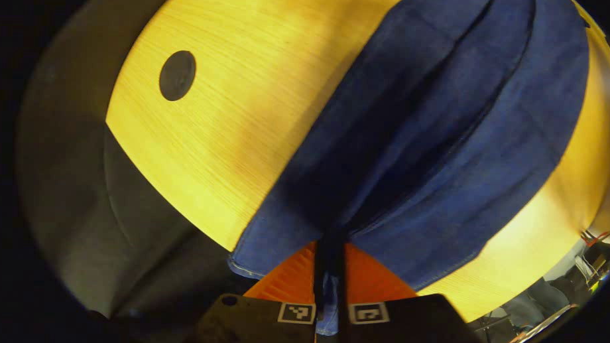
farther item, the surface at (333, 71) vs the surface at (228, 64): surface at (228, 64)
the surface at (301, 51) to the surface at (327, 170) dist (cm): 9.9
estimated depth of the surface at (390, 265) (cm): 15.3
estimated depth of the surface at (292, 150) (cm): 14.9
